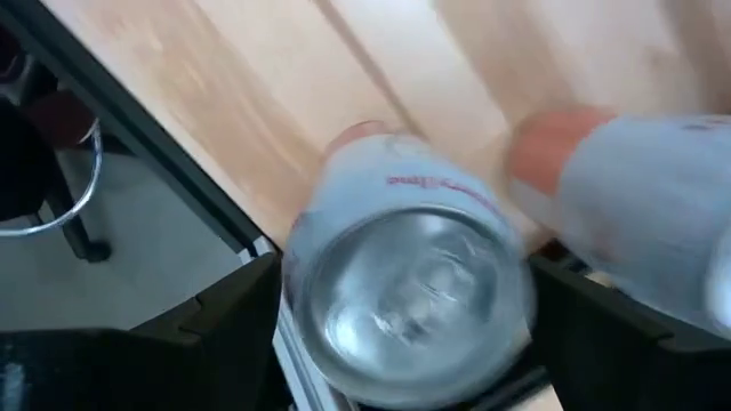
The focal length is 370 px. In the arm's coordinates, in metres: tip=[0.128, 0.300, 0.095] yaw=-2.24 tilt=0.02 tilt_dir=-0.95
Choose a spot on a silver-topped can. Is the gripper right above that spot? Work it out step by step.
Silver-topped can: at (407, 284)
Spot straight below the gripper: (405, 269)
Error right in the image ≈ -0.001 m
Error up in the image ≈ 0.007 m (as if seen from straight overhead; perspective puts the point's pixel below the landing spot)
Image right, in the arm's axes = (cos(yaw), sin(yaw)) = (cos(-2.24), sin(-2.24)) = (-0.620, -0.784)
Image up, in the arm's axes = (-sin(yaw), cos(yaw)) = (0.784, -0.620)
Move = error right × image right + error up × image up = -0.001 × (-0.620, -0.784) + 0.007 × (0.784, -0.620) = (0.006, -0.004) m
New position = tip + move = (0.128, 0.300) + (0.006, -0.004) = (0.134, 0.296) m
Length of the move = √(0.006² + (-0.004)²) = 0.007 m
Lined up (within 0.02 m)? 0.007 < 0.02, so yes
